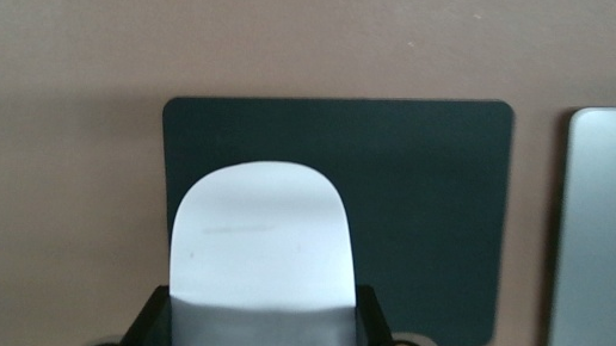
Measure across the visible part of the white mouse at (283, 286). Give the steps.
Actual size ≈ 5.9 cm
Edge pixels: (169, 290), (354, 285)
Size in pixels = sqrt((354 - 169)^2 + (290 - 285)^2) = 185 px
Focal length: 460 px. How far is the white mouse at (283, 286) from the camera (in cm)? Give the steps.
Distance from the camera = focal length * actual size / size in pixels = 460 * 5.9 / 185 = 14.7 cm
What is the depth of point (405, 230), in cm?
28.0
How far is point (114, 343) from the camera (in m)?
0.12
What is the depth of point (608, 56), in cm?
25.5
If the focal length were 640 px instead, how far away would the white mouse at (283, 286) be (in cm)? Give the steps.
Distance from the camera = focal length * actual size / size in pixels = 640 * 5.9 / 185 = 20.4 cm
